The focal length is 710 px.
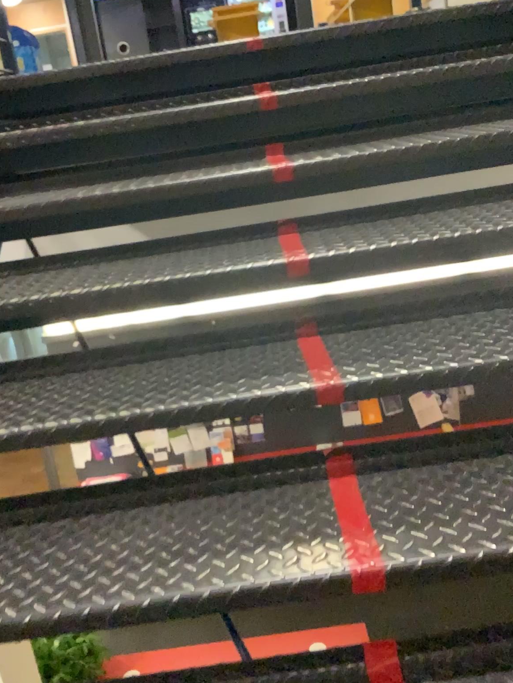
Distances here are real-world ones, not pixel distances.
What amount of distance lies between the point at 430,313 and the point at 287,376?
0.38 meters

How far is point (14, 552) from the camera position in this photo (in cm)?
119

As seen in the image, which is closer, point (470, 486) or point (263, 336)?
point (470, 486)

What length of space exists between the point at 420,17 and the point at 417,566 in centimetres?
181

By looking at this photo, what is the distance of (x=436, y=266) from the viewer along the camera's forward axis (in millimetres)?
1530

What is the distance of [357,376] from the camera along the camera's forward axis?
1282 millimetres

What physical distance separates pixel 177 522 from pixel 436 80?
1.54 m

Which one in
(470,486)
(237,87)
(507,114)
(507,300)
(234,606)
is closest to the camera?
(234,606)

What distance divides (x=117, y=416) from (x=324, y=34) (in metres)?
1.66

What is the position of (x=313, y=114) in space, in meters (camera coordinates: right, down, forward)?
(0.17, -0.66, 2.04)

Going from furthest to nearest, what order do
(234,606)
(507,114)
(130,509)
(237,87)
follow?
(237,87) → (507,114) → (130,509) → (234,606)

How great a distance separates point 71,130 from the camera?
201 cm

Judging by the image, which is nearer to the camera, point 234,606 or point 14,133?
point 234,606

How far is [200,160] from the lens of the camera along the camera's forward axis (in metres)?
1.97

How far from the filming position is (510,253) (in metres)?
1.53

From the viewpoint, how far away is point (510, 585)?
107 cm

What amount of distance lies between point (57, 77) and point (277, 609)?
6.06 feet

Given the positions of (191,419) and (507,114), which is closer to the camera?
(191,419)

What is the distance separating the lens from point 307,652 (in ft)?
3.61

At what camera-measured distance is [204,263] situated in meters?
1.58

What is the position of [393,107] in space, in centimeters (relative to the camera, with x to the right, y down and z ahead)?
(39, -67, 202)

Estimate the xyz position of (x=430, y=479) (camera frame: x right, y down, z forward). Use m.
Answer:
(0.30, 0.23, 1.22)

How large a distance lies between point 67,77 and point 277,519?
171 cm
